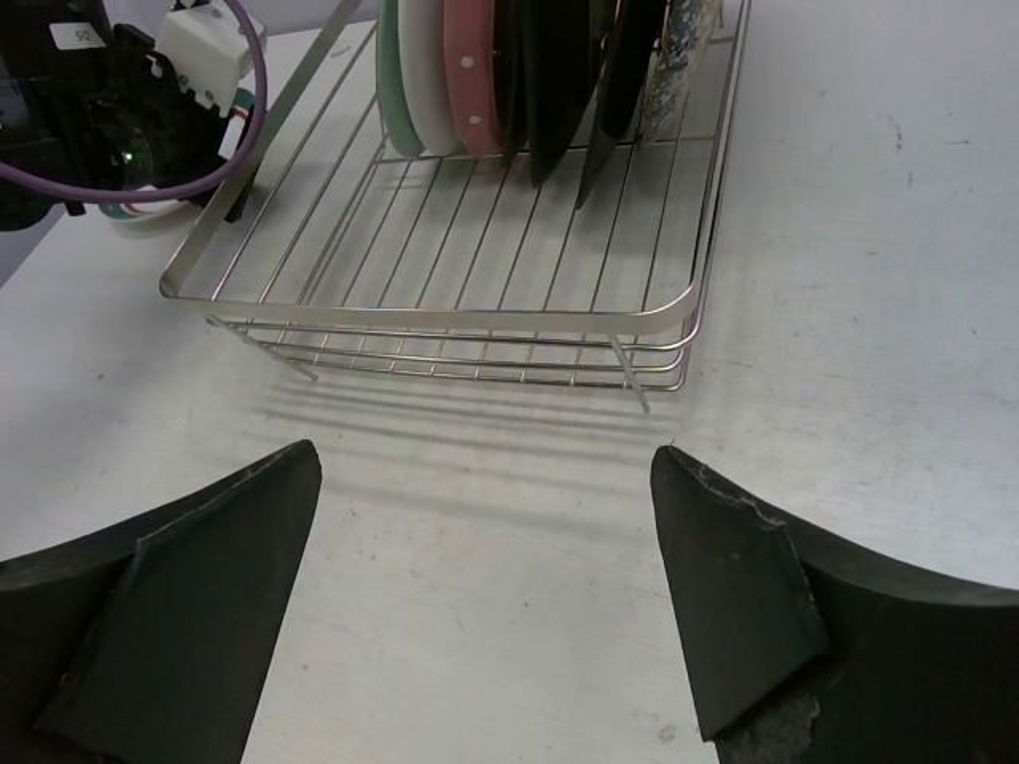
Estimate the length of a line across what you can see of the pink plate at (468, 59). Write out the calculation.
Actual size ~ 2.7 cm
Edge pixels: (447, 79), (492, 77)
Size in the image = sqrt((492 - 447)**2 + (79 - 77)**2) = 45 px
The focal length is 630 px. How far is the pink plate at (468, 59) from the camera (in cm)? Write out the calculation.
Distance from the camera = focal length * actual size / size in the image = 630 * 2.7 / 45 = 37.8 cm
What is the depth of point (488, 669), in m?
0.30
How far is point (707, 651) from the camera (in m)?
0.11
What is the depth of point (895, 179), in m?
0.37
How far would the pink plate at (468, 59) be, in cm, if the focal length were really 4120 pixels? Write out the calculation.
Distance from the camera = focal length * actual size / size in the image = 4120 * 2.7 / 45 = 247.2 cm
